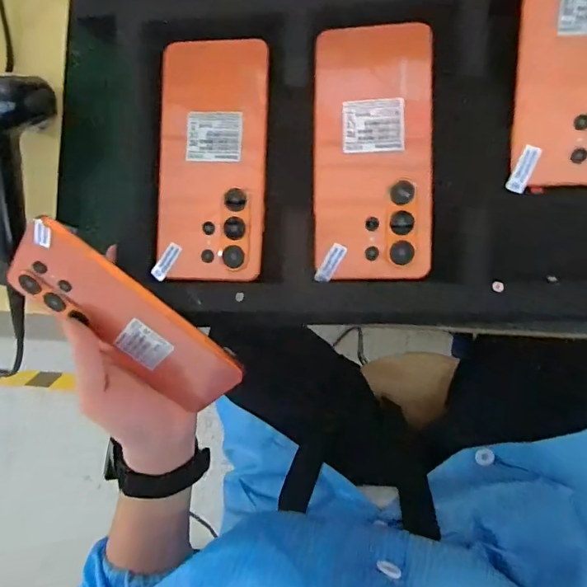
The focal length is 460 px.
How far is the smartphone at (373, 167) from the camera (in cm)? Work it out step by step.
Edge pixels: (373, 26), (373, 279)
Actual size across the line of sight ≈ 17.1 cm
Size in pixels = 279 − 26 = 253 px
Depth = focal length × actual size ÷ size in pixels = 460 × 17.1 ÷ 253 = 31.1 cm
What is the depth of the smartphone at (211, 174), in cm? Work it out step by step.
Edge pixels: (216, 40), (208, 280)
Actual size across the line of sight ≈ 16.9 cm
Size in pixels = √((216 − 208)² + (280 − 40)²) = 240 px
Depth = focal length × actual size ÷ size in pixels = 460 × 16.9 ÷ 240 = 32.4 cm
